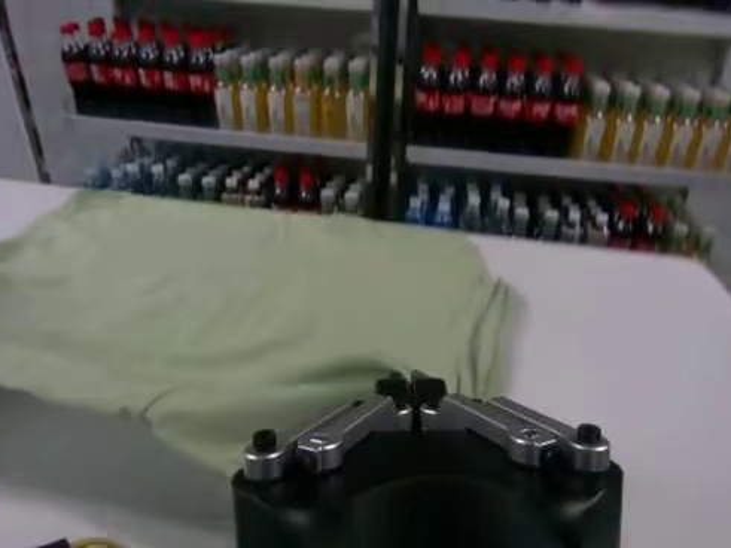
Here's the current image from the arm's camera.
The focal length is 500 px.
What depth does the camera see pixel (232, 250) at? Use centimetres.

57.0 centimetres

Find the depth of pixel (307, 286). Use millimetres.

509 millimetres

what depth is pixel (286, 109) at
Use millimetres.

1357 millimetres

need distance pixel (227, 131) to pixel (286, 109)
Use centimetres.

17.4 centimetres

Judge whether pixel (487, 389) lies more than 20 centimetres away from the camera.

yes

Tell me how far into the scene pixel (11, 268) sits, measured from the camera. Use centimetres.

51.7 centimetres

